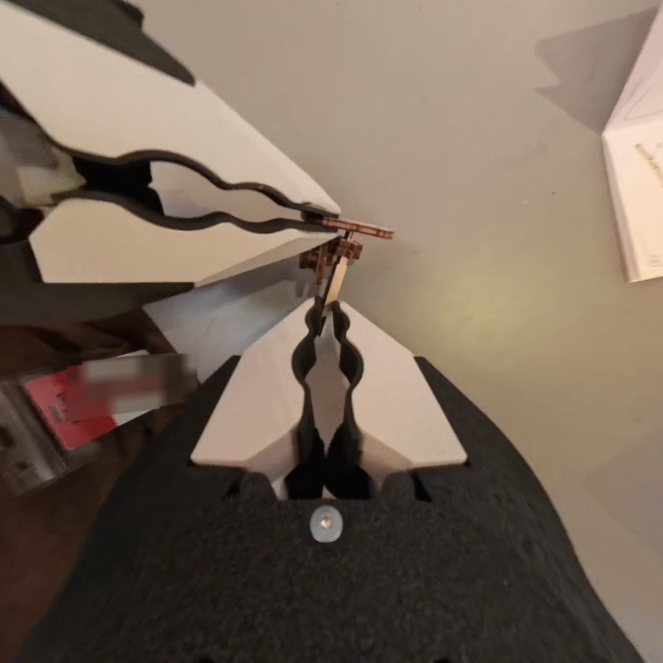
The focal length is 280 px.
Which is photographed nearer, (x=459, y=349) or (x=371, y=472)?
(x=371, y=472)

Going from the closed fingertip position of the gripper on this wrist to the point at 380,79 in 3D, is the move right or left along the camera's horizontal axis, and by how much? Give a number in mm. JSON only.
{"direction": "right", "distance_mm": 32}

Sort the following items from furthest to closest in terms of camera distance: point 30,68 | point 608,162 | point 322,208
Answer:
point 608,162 → point 322,208 → point 30,68

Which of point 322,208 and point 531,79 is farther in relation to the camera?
point 531,79

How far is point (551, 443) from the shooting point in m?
0.173

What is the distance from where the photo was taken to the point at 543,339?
0.172 m

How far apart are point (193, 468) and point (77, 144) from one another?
8.8 cm

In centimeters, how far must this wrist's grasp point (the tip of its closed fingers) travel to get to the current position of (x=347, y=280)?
3.9

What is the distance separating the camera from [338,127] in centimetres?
18.2

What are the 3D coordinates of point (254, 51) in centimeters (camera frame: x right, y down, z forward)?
(-5.1, -18.6, 18.5)

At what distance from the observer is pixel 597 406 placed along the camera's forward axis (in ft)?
0.557

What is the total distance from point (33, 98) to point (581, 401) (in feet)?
0.875

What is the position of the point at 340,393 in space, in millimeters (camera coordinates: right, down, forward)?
(6, 42, 187)

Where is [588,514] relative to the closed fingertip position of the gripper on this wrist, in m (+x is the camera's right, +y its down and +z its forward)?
(0.159, 0.128, 0.019)

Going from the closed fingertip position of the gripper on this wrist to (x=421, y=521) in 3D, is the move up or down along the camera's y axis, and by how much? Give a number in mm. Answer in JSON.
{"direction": "down", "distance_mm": 49}

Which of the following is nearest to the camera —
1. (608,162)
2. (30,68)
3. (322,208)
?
(30,68)

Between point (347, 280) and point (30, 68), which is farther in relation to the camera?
point (347, 280)

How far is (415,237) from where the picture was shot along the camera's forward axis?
0.179 m

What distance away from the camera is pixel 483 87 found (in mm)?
172

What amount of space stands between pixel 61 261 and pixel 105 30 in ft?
0.195

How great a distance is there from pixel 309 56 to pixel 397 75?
5.9cm

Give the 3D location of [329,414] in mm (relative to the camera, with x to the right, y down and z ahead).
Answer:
(-1, 56, 189)

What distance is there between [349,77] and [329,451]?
0.809ft

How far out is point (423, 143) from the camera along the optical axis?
177 mm

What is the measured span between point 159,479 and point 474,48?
0.266 metres

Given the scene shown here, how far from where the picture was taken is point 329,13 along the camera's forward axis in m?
0.179

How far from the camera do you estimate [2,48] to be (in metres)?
0.062
